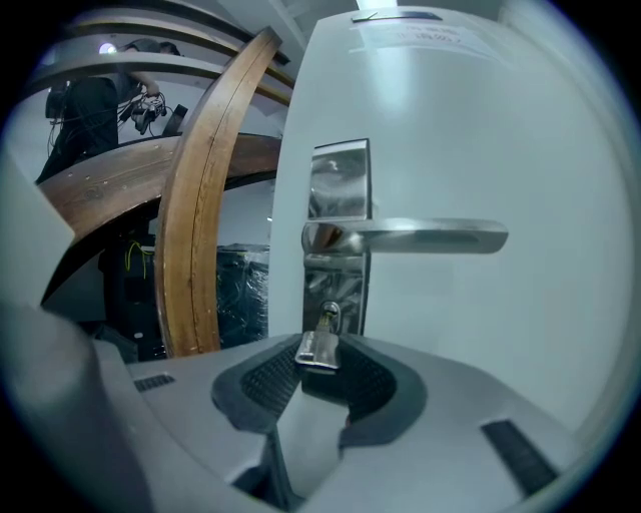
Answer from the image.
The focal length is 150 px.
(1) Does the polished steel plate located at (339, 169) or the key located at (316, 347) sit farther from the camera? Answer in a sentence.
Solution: The polished steel plate is farther.
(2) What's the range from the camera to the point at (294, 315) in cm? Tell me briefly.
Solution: About 17.4 centimetres.
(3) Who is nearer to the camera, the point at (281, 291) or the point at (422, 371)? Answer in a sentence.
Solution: The closer one is the point at (422, 371).
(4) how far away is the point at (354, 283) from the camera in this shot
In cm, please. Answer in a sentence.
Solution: Its depth is about 14.0 centimetres.
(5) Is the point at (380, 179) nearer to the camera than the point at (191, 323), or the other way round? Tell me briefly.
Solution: Looks like the point at (380, 179).
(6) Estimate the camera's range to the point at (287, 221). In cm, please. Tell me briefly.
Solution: Depth: 18.0 centimetres.
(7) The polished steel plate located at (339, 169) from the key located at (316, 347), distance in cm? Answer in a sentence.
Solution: I'd say 16.8 centimetres.
